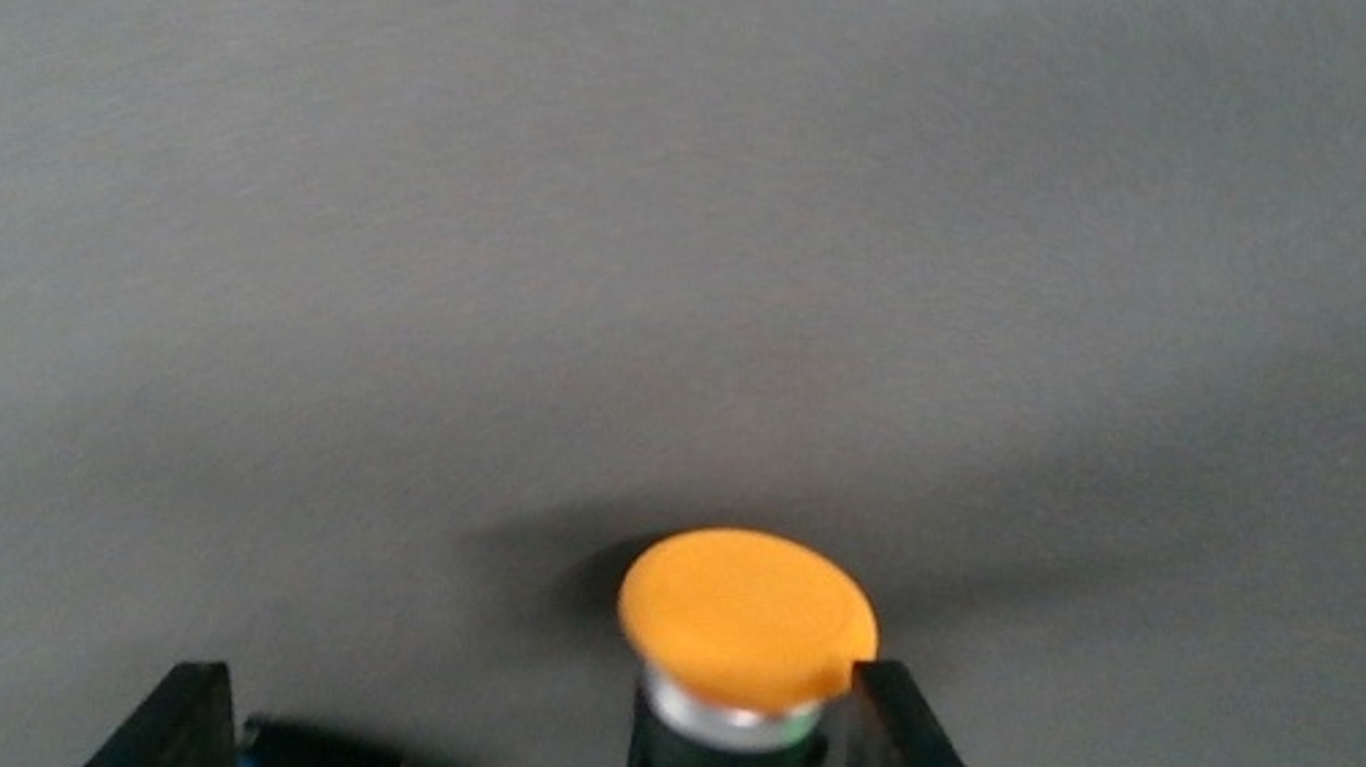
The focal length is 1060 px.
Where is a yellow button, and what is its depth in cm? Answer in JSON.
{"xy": [741, 616], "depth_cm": 16.3}
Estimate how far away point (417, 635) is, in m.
0.202
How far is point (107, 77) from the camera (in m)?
0.182
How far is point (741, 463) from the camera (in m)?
0.186
